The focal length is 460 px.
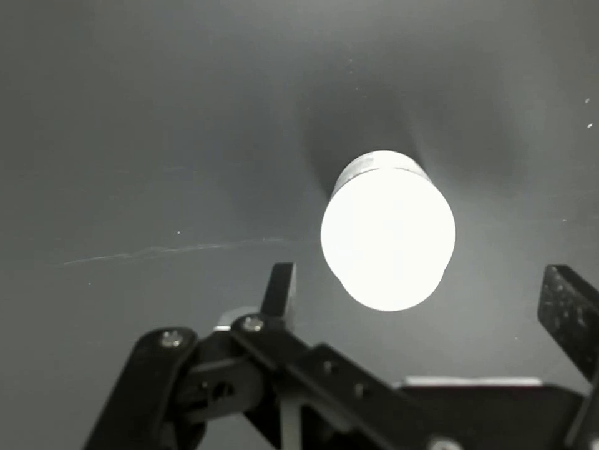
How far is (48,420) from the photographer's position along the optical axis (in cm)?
34.9

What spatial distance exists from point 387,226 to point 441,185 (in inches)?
3.57

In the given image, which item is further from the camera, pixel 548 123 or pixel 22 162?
pixel 22 162

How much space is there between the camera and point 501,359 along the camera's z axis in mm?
284

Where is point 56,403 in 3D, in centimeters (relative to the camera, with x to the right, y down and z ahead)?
(-17.3, 12.8, 34.3)

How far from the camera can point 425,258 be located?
187 millimetres

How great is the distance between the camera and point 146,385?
0.311 ft

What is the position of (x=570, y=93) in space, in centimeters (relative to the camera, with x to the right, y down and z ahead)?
(14.5, -7.1, 23.6)

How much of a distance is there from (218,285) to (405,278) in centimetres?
14.8

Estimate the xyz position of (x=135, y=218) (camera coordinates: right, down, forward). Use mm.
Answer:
(-101, -4, 293)

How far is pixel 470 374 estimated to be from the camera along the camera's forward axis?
0.290 m

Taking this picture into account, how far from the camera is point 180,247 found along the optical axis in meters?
0.294

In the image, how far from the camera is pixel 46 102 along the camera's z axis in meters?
0.280

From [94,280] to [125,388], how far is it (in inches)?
9.30

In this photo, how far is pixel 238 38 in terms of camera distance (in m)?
0.254

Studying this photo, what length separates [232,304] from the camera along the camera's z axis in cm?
30.0

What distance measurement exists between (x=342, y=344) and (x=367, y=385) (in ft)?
0.714

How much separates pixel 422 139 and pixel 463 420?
197mm

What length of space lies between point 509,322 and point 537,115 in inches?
4.94

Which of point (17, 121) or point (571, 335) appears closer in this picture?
point (571, 335)

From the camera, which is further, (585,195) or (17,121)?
(17,121)

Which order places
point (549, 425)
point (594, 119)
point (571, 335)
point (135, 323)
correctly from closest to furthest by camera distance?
point (549, 425), point (571, 335), point (594, 119), point (135, 323)

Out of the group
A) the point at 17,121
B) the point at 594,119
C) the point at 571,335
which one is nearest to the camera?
the point at 571,335
